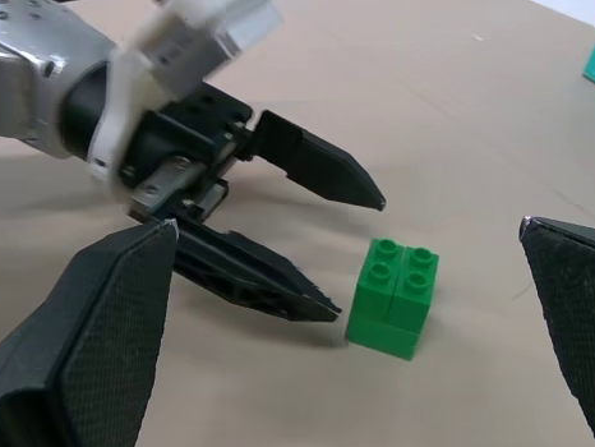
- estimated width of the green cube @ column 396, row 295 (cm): 3
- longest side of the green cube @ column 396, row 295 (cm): 5
